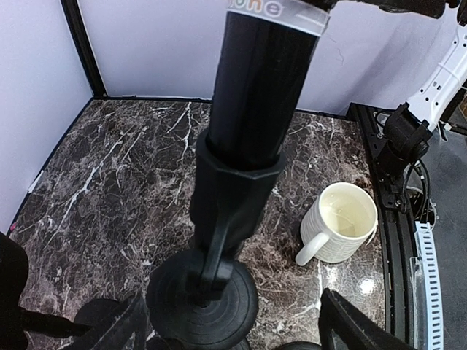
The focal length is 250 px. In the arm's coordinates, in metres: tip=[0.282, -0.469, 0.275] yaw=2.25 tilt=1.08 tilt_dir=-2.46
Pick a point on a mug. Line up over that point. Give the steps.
Mug: at (341, 219)
Where the gripper would land: (233, 328)
Error right in the image ≈ 0.180 m
Error up in the image ≈ 0.163 m
Image right, in the arm's axes = (cos(yaw), sin(yaw)) = (cos(2.25), sin(2.25)) = (-0.628, 0.778)
Image up, in the arm's axes = (-sin(yaw), cos(yaw)) = (-0.778, -0.628)
Move = error right × image right + error up × image up = 0.180 × (-0.628, 0.778) + 0.163 × (-0.778, -0.628) = (-0.240, 0.038) m
New position = tip + move = (0.282, -0.469) + (-0.240, 0.038) = (0.042, -0.431) m
Distance to move = √((-0.240)² + 0.038²) = 0.243 m
Already lined up (within 0.02 m)? 0.243 ≥ 0.02, so no
